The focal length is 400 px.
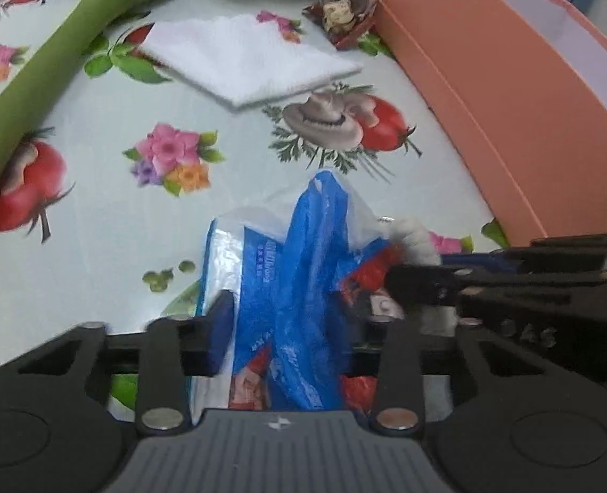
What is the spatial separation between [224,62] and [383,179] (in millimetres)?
144

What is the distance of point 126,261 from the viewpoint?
0.596 feet

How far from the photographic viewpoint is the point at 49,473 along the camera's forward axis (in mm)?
42

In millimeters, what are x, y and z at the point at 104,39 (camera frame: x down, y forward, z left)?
(-162, 258, 158)

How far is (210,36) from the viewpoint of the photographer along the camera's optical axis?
0.932 ft

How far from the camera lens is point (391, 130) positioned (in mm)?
292

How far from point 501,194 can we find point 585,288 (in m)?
0.18

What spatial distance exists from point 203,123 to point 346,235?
134mm

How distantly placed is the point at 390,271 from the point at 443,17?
0.25 m

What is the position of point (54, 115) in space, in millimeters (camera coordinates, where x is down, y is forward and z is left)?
(-82, 210, 161)

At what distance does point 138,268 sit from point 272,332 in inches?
3.20

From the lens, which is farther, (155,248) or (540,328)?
(155,248)

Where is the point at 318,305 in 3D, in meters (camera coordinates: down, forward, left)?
(0.022, 0.148, -0.006)

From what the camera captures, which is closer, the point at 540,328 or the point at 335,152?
the point at 540,328

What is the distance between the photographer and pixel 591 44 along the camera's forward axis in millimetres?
389

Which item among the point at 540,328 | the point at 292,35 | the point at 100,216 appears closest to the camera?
the point at 540,328

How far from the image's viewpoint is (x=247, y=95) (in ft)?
0.84

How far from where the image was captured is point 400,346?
0.09m

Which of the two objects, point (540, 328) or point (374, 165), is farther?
point (374, 165)

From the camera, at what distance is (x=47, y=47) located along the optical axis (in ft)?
0.67

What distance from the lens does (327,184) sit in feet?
0.54

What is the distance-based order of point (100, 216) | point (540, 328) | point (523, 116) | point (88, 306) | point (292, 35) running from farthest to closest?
point (292, 35)
point (523, 116)
point (100, 216)
point (88, 306)
point (540, 328)

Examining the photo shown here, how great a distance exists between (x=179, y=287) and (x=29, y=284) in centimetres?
7.6
